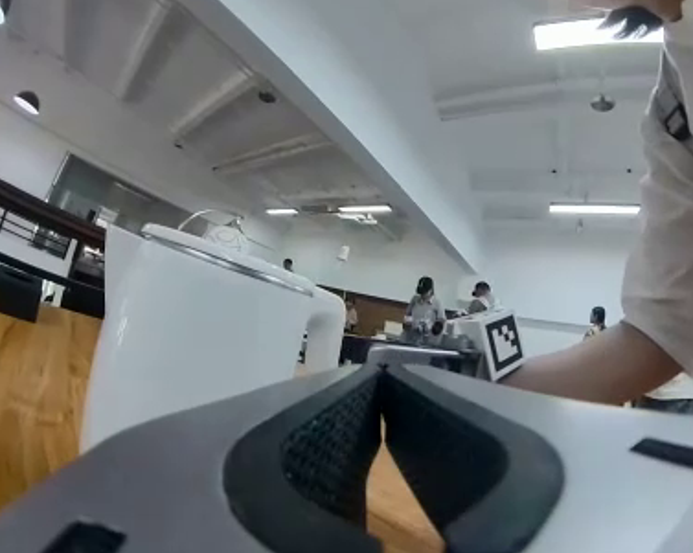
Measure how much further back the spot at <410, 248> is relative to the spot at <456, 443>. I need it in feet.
17.5 ft
